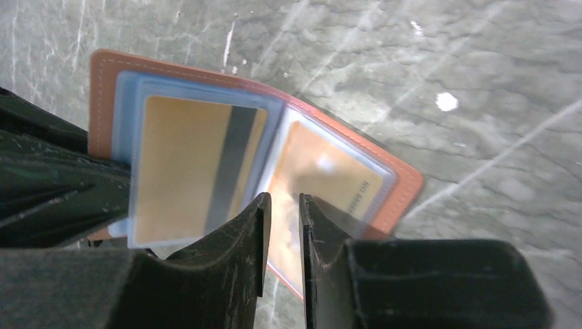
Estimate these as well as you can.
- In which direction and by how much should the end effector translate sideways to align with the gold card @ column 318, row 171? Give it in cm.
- From here, 1.7 cm to the right.
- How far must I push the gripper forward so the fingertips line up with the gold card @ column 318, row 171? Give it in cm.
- I'd say 1.1 cm.
